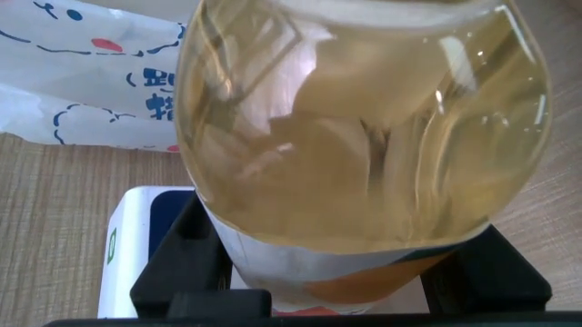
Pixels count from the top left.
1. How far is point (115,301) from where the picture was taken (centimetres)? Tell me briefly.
Looks like 12 centimetres.
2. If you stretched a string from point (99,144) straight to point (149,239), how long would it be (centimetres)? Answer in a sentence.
That's roughly 10 centimetres.
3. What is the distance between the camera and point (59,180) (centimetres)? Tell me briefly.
Close to 17 centimetres.
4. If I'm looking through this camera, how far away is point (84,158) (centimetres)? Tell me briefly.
About 19 centimetres from the camera.
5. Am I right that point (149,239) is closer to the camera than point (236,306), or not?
no
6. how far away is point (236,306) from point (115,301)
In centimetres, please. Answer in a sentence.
They're about 9 centimetres apart.
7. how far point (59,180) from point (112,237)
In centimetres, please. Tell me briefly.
About 6 centimetres apart.
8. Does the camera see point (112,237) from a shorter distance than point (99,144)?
yes
